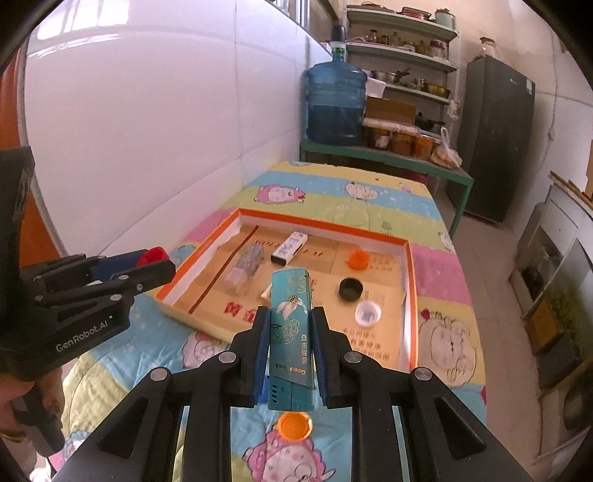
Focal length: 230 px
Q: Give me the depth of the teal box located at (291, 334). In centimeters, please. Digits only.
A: 11.2
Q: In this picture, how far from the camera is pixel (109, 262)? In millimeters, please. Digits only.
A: 139
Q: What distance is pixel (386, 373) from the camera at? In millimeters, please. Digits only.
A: 67
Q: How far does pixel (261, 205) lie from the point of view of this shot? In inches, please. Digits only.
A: 19.0
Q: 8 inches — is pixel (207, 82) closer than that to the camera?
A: No.
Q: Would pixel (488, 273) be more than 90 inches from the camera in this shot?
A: No.
